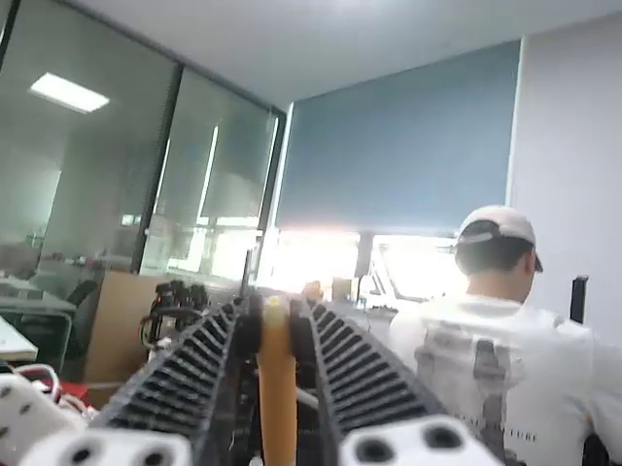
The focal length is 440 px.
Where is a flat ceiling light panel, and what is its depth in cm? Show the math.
Location: (69, 92)
Opposite edges: (65, 106), (74, 82)
Apparent size = √((74 - 65)² + (106 - 82)²) = 26 px
Physical size ≈ 14.9 cm
Depth = focal length × physical size / apparent size = 440 × 14.9 / 26 = 252.2 cm
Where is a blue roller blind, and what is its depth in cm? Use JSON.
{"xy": [398, 145], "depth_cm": 259.1}
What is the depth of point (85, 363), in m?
2.186
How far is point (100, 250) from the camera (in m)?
2.592
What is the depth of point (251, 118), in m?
3.307
